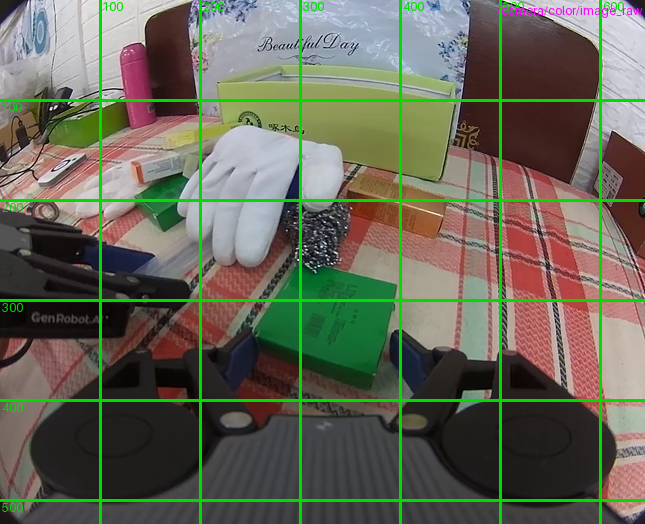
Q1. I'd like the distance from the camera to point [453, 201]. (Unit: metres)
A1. 0.273m

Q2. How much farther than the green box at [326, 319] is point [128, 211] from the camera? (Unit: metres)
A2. 0.127m

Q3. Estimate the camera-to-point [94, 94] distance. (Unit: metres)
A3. 0.619m

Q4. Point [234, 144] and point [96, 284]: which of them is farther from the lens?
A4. point [234, 144]

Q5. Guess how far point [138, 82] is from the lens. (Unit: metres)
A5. 0.461m

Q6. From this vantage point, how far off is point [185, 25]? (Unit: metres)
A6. 0.405m

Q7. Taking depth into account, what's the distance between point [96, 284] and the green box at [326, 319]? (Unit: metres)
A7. 0.112m

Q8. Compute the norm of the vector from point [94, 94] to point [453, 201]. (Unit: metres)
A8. 1.020m

